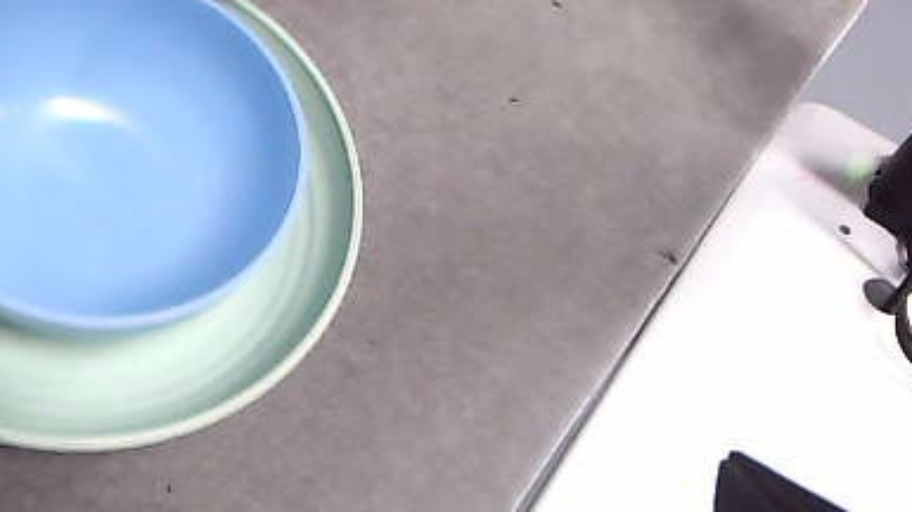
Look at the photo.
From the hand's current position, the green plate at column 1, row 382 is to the left.
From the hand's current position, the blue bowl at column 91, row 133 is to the left.
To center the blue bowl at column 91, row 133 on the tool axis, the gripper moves 9.8 cm left and 5.0 cm down.
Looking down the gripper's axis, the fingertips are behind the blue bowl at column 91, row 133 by 33.2 cm.
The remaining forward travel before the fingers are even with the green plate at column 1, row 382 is 22.8 cm.
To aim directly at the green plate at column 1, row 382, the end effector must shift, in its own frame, down.
